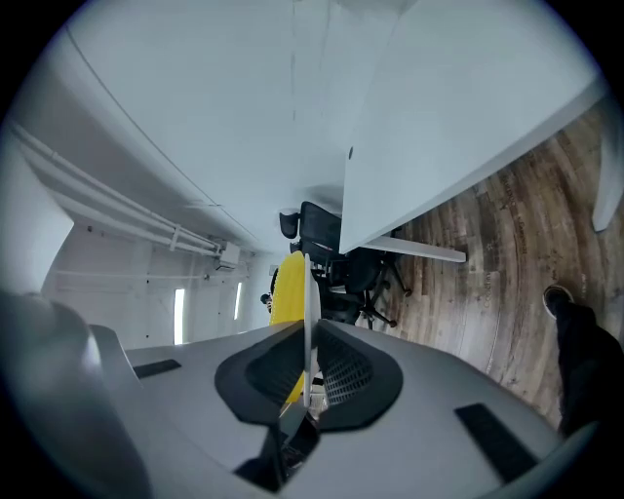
1. Quick one: depth of pixel (246, 142) (feet)?
roughly 2.5 feet
2. Quick one: depth of pixel (264, 200) (feet)?
roughly 5.2 feet
3. Quick one: depth of pixel (342, 187) (feet)?
roughly 3.9 feet
